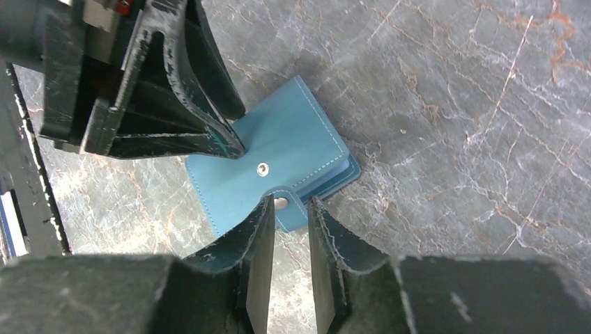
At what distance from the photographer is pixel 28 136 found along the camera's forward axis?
306 mm

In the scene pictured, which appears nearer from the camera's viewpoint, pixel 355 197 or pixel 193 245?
pixel 355 197

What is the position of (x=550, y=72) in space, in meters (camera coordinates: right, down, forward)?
(0.147, -0.055, 0.171)

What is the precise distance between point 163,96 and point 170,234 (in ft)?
0.460

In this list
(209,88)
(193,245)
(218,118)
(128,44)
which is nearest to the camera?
(128,44)

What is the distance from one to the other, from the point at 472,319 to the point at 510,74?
0.648 ft

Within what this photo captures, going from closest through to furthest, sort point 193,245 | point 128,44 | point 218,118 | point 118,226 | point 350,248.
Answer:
point 350,248, point 128,44, point 218,118, point 193,245, point 118,226

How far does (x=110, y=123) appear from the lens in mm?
129

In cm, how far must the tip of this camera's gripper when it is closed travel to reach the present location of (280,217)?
4.6

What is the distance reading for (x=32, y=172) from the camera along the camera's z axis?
299 mm

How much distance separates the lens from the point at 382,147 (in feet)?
0.644

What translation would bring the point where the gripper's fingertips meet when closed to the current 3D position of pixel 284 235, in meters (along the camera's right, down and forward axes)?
(-0.005, 0.031, 0.063)

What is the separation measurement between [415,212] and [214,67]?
0.489ft

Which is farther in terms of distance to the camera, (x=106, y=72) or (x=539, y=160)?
(x=539, y=160)

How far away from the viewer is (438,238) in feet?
0.597

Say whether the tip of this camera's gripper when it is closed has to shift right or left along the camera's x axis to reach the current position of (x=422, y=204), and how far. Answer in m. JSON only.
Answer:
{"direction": "right", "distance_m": 0.081}

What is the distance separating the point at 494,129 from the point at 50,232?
0.376 meters

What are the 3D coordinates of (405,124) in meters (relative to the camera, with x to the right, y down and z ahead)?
(0.071, -0.028, 0.193)

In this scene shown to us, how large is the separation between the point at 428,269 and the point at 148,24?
97 mm

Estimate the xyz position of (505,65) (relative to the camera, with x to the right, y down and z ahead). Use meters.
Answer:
(0.126, -0.061, 0.178)

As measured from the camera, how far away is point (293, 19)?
0.224m

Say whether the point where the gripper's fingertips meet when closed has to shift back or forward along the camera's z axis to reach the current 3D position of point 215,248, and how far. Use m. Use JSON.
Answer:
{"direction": "back", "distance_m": 0.067}

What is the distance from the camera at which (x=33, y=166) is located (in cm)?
29.9

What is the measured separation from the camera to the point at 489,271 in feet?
0.107

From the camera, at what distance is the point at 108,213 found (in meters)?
0.265

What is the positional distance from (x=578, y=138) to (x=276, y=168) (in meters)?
0.171
